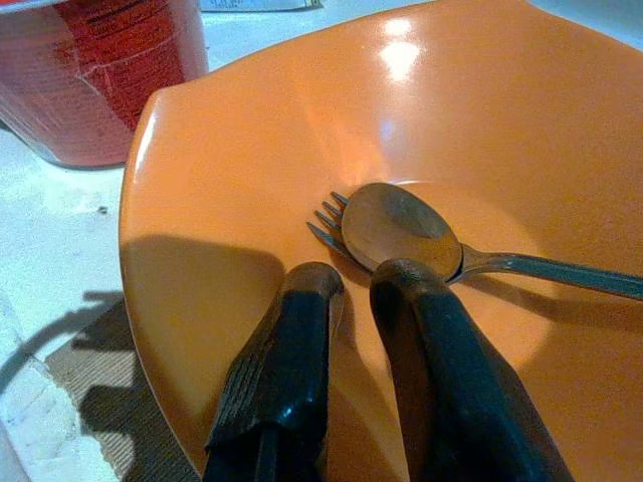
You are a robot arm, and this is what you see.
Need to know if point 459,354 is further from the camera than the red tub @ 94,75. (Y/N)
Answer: N
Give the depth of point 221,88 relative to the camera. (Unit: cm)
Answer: The camera is separated from point 221,88 by 14.4 centimetres.
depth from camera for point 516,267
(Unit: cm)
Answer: In this image, the depth of point 516,267 is roughly 14.4 centimetres.
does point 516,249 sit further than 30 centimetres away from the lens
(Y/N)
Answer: N
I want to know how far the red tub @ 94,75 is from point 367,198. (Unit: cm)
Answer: A straight line from the red tub @ 94,75 to point 367,198 would be 12.0 centimetres long.
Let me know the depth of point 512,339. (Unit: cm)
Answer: The camera sees point 512,339 at a depth of 13.9 centimetres.
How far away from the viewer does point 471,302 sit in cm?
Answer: The estimated depth of point 471,302 from the camera is 14.7 centimetres.
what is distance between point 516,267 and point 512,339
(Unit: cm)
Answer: The segment joining point 516,267 and point 512,339 has a length of 2.5 centimetres.
